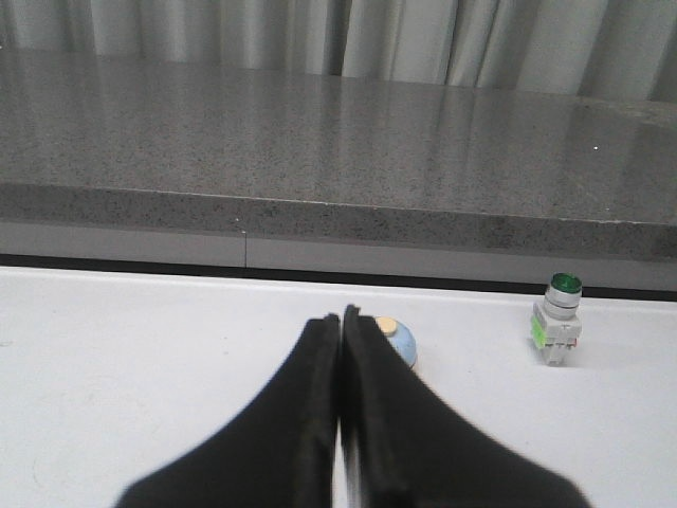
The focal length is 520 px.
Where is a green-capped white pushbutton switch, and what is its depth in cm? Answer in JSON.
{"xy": [557, 315], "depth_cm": 44.9}
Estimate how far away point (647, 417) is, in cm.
41.5
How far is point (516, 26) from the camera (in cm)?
103.9
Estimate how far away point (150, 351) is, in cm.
45.1
